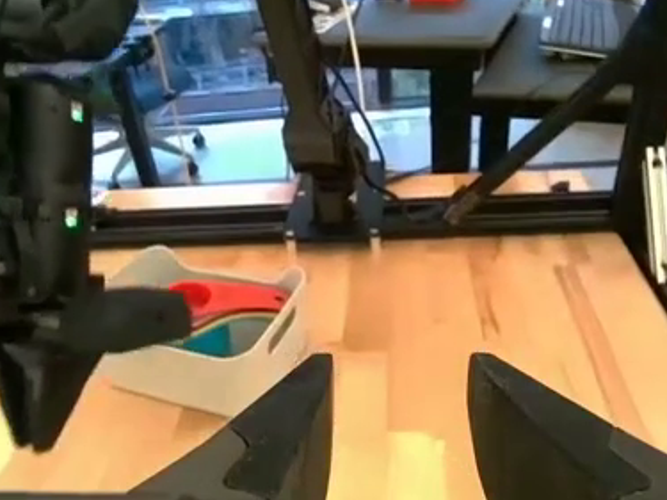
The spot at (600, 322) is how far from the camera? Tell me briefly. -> Seen from the camera, the spot at (600, 322) lies at a depth of 57.1 centimeters.
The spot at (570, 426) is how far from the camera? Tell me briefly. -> Seen from the camera, the spot at (570, 426) lies at a depth of 7.4 centimeters.
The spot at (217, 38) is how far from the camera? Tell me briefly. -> Seen from the camera, the spot at (217, 38) lies at a depth of 322.4 centimeters.
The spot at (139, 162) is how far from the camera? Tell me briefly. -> Seen from the camera, the spot at (139, 162) lies at a depth of 239.2 centimeters.
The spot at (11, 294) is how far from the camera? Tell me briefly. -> Seen from the camera, the spot at (11, 294) lies at a depth of 30.0 centimeters.
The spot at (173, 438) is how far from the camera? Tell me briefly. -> Seen from the camera, the spot at (173, 438) lies at a depth of 49.9 centimeters.
